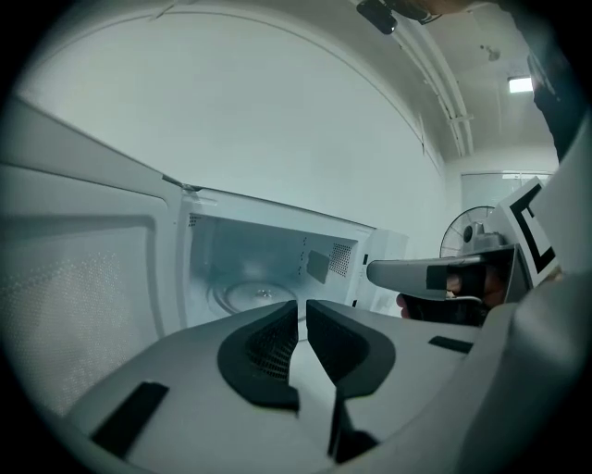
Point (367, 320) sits 6.7 centimetres from the camera.
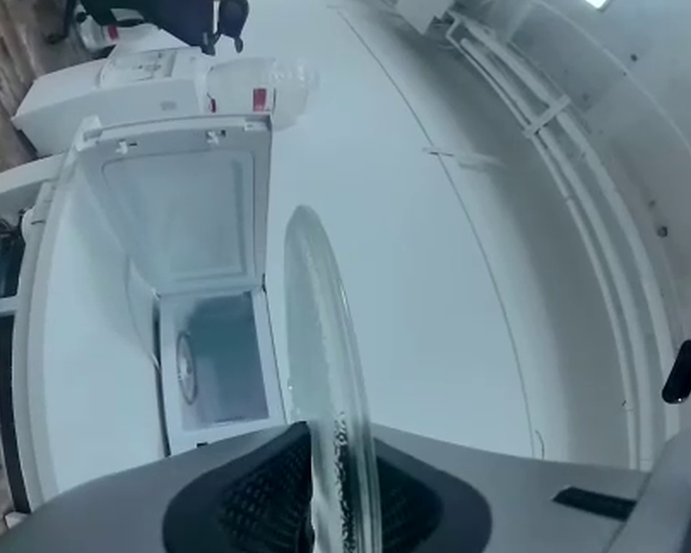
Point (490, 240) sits 141.7 centimetres from the camera.
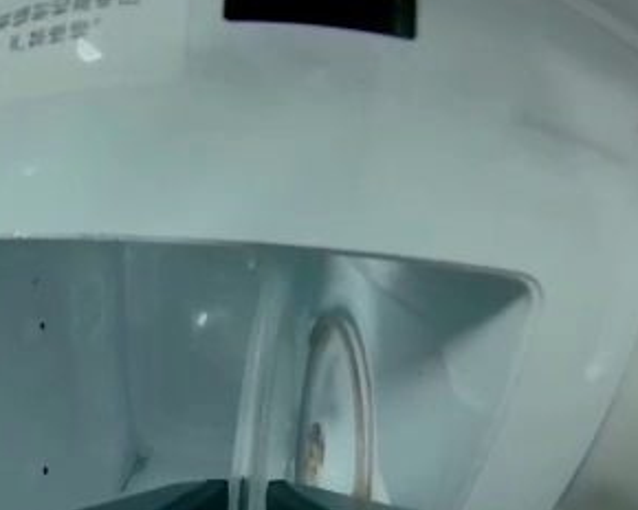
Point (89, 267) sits 22.9 centimetres from the camera.
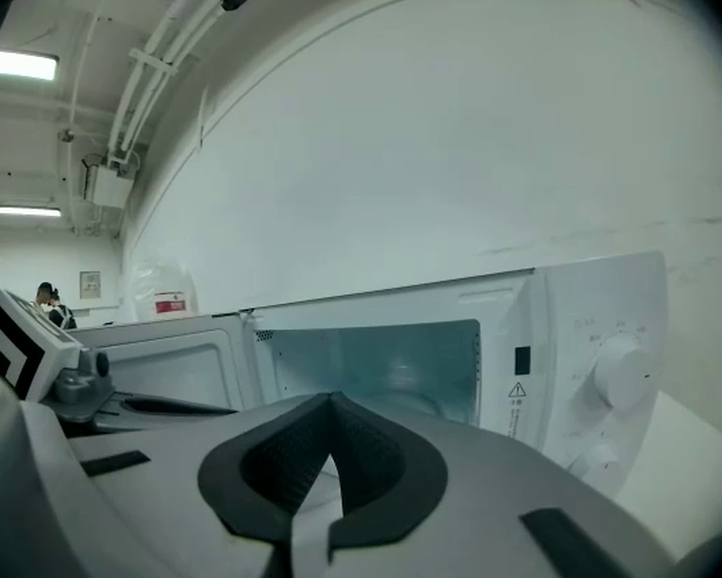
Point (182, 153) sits 108.2 centimetres from the camera.
